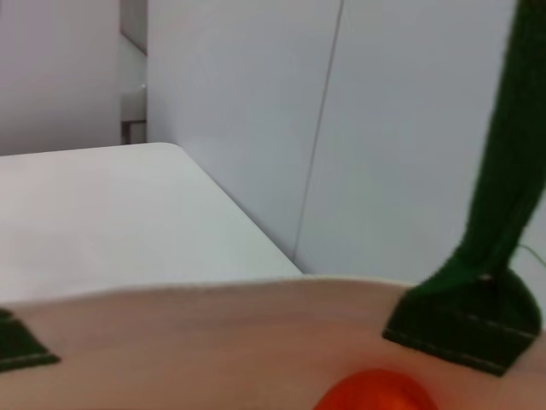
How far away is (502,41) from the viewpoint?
0.952 feet

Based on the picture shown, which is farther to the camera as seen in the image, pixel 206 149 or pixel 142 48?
pixel 142 48

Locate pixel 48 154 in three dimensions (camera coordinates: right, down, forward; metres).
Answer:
(-0.281, -0.063, 0.636)

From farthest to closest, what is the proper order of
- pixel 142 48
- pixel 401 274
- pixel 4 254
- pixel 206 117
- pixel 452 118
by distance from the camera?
pixel 142 48 > pixel 206 117 > pixel 4 254 > pixel 401 274 > pixel 452 118

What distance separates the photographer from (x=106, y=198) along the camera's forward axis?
56.1 centimetres

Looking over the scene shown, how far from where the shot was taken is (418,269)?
1.232 feet

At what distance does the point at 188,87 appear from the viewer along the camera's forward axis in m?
0.648

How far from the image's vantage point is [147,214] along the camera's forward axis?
54.4 centimetres

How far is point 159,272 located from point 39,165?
24.8cm

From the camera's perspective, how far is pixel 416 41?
0.339 m

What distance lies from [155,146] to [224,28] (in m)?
0.213

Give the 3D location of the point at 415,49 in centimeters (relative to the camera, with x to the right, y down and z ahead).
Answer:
(9.0, -10.3, 34.2)

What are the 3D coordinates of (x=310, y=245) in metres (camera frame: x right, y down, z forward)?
(0.030, 0.037, 0.484)

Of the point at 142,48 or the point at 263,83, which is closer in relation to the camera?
the point at 263,83

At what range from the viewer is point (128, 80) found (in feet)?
2.492

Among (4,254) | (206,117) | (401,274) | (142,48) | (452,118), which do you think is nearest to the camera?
(452,118)

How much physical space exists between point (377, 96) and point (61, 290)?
0.965 ft

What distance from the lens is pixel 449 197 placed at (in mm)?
340

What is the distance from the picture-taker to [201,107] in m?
0.629

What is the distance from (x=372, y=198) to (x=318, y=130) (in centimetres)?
8.2

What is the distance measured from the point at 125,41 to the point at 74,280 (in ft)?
1.536

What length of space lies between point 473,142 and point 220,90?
334 mm
